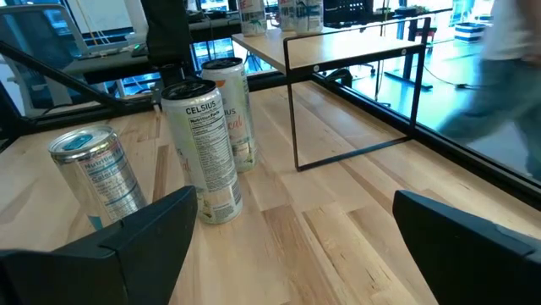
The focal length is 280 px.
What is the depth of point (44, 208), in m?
0.38
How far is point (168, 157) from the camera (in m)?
0.47
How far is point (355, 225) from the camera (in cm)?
30.0
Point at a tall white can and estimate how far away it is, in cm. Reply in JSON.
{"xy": [258, 24], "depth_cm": 58.7}
